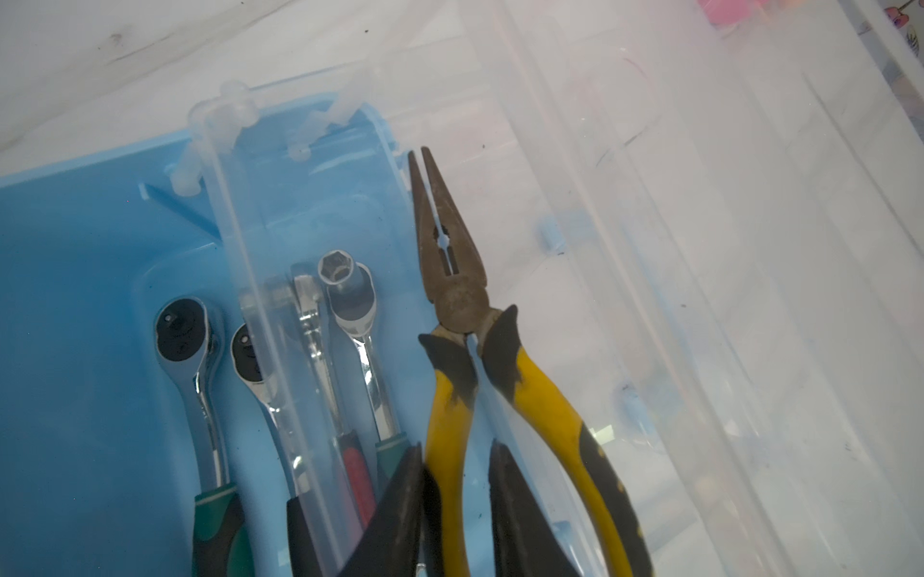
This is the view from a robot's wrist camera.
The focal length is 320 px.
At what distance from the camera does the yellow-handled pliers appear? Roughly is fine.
Approximately 4 in
